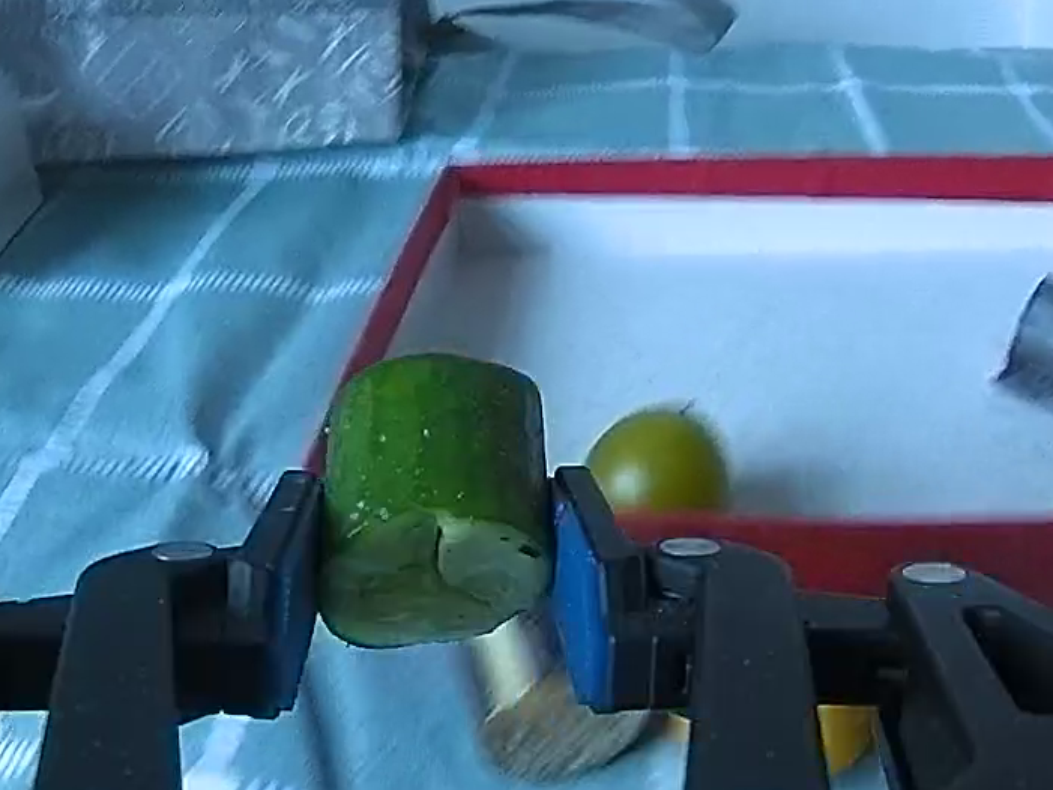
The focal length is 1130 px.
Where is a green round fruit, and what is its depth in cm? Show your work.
Position in the image: (658, 458)
Opposite edges: (586, 460), (724, 460)
Apparent size = 724 - 586 = 138 px
True size ~ 3.1 cm
Distance = focal length * true size / apparent size = 1130 * 3.1 / 138 = 25.4 cm
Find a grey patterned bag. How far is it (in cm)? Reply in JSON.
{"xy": [158, 17], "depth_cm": 49.6}
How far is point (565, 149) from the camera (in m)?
0.483
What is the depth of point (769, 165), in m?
0.382
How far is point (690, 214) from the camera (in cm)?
38.8
